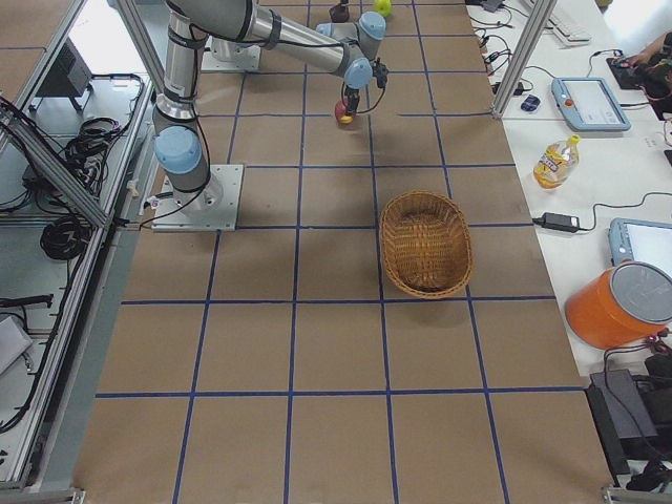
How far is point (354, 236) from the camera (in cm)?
116.2
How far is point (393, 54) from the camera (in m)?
1.59
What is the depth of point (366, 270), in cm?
110.9
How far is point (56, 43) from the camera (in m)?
1.62
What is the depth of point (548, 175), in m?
1.32
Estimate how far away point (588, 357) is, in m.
1.06
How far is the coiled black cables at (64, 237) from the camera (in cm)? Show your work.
True size ~ 22.0 cm
Edge pixels: (53, 258), (74, 216)
Apparent size = sqrt((74 - 53)**2 + (258 - 216)**2) = 47 px
Focal length ~ 390 px
Depth = focal length * true size / apparent size = 390 * 22.0 / 47 = 182.6 cm
